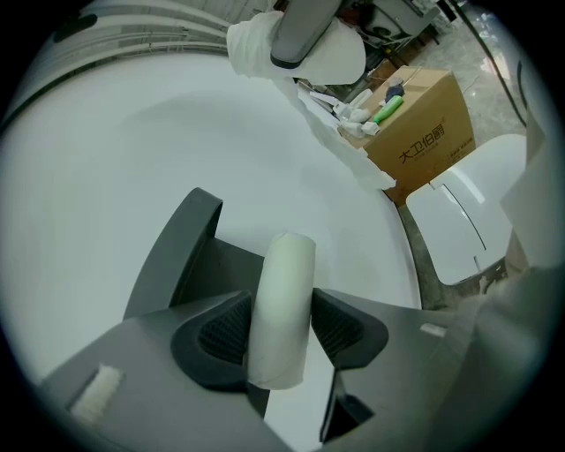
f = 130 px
measured depth of the spot at (239,131) - 26 centimetres
the dark holder @ (181,256) camera depth - 6 centimetres
estimated 3D distance, the dark holder @ (181,256) to the old cardboard tube @ (284,282) - 6 centimetres
straight-line distance the spot at (331,254) to the spot at (195,161) - 29 centimetres
